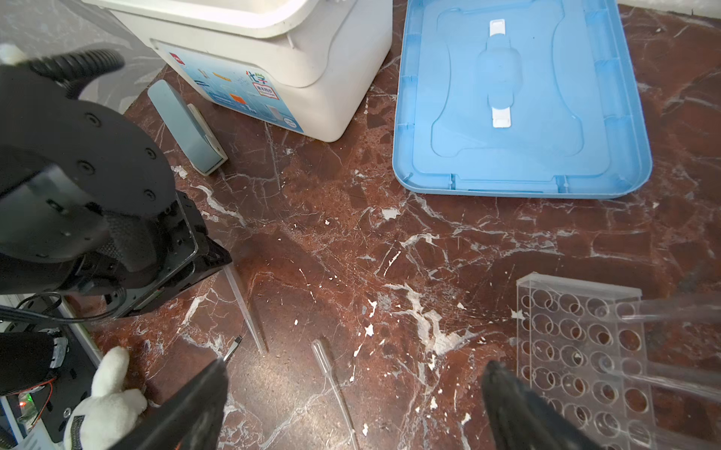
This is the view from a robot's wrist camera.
If you guide a person facing the camera toward the blue lid by clock directions, with 12 straight ahead, is it closer to 9 o'clock or 3 o'clock?

9 o'clock.

To grab the blue lid, should the gripper head left or right in the camera's view?

Right.

